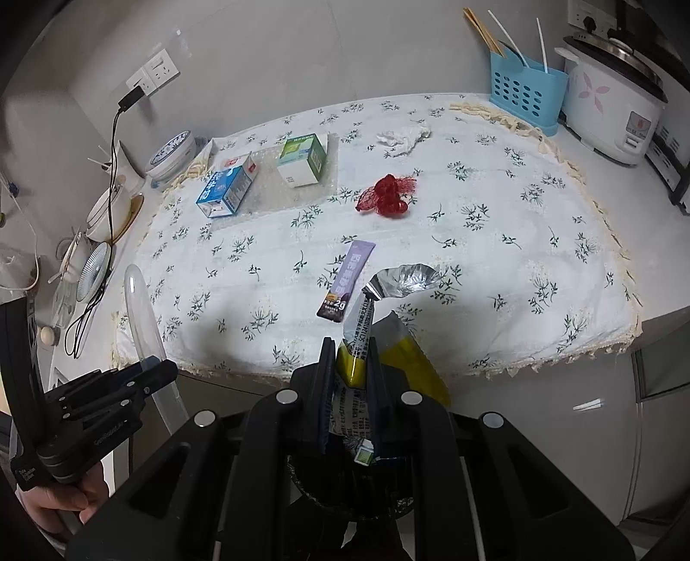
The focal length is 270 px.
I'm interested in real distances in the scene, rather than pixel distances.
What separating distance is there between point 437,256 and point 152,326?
286 millimetres

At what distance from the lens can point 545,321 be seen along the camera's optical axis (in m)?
0.218

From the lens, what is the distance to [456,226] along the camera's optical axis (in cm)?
29.4

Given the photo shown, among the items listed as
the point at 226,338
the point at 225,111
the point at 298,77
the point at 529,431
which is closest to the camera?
the point at 226,338

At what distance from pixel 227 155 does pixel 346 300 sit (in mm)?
486

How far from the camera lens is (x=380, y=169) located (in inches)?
14.54

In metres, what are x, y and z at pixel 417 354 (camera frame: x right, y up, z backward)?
(0.036, -0.040, -0.138)

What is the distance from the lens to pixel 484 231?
0.925ft

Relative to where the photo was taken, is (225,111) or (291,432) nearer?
(291,432)

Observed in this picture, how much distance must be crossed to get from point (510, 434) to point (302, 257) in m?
0.294

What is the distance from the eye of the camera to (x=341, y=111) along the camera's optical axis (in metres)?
0.491

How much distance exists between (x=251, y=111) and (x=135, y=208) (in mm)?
436

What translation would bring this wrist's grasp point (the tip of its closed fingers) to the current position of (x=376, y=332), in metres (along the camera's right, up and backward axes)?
(0.012, 0.009, -0.011)

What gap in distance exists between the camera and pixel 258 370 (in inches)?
11.22

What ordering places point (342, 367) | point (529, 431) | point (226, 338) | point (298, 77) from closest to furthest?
point (342, 367), point (226, 338), point (298, 77), point (529, 431)

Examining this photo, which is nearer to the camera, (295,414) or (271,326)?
(295,414)

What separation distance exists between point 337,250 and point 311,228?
0.185 ft

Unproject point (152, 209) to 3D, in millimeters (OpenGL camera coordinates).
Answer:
(-508, 184, -521)

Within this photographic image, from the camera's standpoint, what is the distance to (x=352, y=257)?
301 mm

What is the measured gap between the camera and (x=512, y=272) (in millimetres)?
249

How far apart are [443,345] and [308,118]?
53.3 cm

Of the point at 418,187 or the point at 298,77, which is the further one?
the point at 298,77

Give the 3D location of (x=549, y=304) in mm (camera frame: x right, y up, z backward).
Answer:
(210, -24, -224)

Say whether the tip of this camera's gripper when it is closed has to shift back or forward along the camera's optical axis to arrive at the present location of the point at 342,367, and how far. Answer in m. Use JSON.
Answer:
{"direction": "back", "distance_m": 0.021}

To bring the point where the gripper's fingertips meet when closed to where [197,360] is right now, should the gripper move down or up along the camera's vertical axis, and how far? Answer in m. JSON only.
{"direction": "down", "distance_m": 0.069}

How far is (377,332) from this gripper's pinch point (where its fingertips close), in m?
0.020

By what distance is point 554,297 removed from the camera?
22.5 cm
